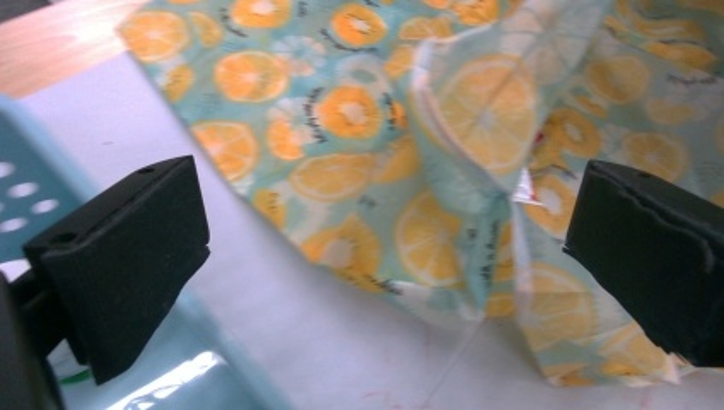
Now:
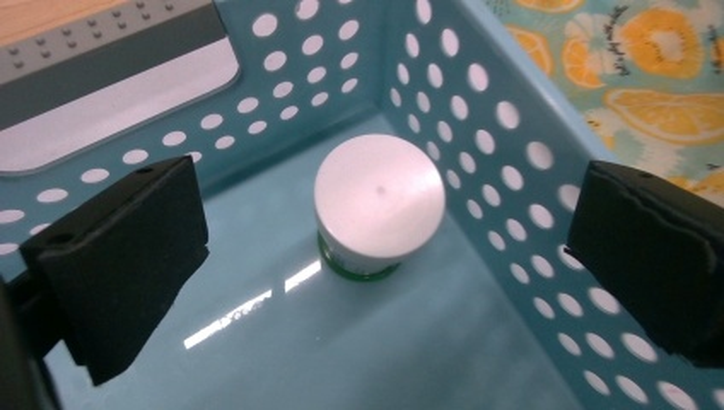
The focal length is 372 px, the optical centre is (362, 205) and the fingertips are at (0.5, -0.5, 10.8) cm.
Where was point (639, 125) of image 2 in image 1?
[304, 190]
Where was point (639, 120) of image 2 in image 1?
[304, 186]
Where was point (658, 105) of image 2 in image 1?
[324, 170]
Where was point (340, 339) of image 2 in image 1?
out of view
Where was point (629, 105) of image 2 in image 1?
[304, 174]
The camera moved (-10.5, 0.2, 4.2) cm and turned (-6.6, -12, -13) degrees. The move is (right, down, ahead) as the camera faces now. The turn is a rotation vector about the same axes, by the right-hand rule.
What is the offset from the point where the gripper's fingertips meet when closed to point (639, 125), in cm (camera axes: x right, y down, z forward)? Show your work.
Match in image 1: (304, 190)
Lens distortion: small
With the camera's turn undone = (304, 190) rotated by (6.6, 12, 13) degrees = (391, 143)
Parallax in x = 391 − 639 = -248 px
Pixels from centre = 391 − 362 = 29 px
Depth = (focal length × move right − pixels from centre × move ahead) ÷ parallax = (372 × (-10.5) − 29 × 4.2) ÷ (-248) = (-3906 − 121.8) ÷ (-248) = -4027.8 ÷ (-248) = 16.2 cm
Right of the camera = (x − centre x) × depth ÷ focal length = (639 − 362) × 16.2 ÷ 372 = 12.1 cm
Down from the camera = (y − centre y) × depth ÷ focal length = (125 − 205) × 16.2 ÷ 372 = -3.5 cm
From the fingertips = (right, down, depth) − fingertips = (12.1, -3.5, 16.2) − (0.5, -0.5, 10.8) = (11.6, -3.0, 5.4) cm
Between the fingers? no
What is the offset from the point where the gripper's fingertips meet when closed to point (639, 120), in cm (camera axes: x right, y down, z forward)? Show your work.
Match in image 1: (304, 186)
Lens distortion: small
With the camera's turn undone = (304, 186) rotated by (6.6, 12, 13) degrees = (392, 139)
Parallax in x = 392 − 639 = -247 px
Pixels from centre = 392 − 362 = 30 px
Depth = (focal length × move right − pixels from centre × move ahead) ÷ parallax = (372 × (-10.5) − 30 × 4.2) ÷ (-247) = (-3906 − 126) ÷ (-247) = -4032 ÷ (-247) = 16.3 cm
Right of the camera ≈ 12.3 cm
Down from the camera ≈ -3.8 cm
From the fingertips = (right, down, depth) − fingertips = (12.3, -3.8, 16.3) − (0.5, -0.5, 10.8) = (11.8, -3.3, 5.5) cm
Between the fingers? no
